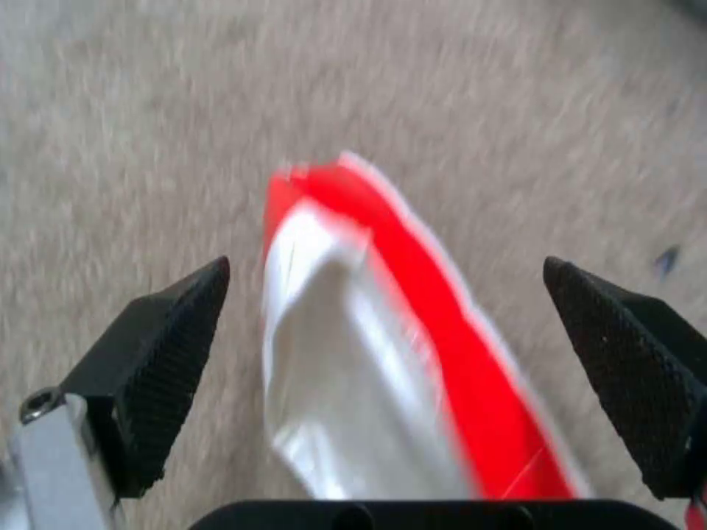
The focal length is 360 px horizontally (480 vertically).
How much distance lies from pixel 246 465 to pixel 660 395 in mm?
165

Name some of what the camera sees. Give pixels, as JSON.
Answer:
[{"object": "carton", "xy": [347, 367]}]

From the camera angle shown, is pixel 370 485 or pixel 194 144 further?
pixel 194 144

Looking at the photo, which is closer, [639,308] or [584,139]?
[639,308]

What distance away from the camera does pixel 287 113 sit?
0.803 ft

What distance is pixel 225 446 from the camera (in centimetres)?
18.0

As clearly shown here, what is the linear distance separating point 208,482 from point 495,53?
271 millimetres

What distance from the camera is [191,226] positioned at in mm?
224

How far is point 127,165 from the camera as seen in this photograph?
0.234 m

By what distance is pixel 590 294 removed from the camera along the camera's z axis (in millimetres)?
101

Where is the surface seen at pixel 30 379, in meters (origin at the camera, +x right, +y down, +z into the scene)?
(-0.168, 0.044, 0.182)

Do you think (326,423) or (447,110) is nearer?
(326,423)

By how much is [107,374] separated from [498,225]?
0.210 m

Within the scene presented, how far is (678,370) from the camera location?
2.89 inches

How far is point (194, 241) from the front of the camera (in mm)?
221

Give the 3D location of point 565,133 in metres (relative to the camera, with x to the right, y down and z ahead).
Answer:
(0.142, -0.068, 0.241)

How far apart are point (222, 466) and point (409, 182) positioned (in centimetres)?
16.1

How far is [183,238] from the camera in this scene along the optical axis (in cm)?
22.1
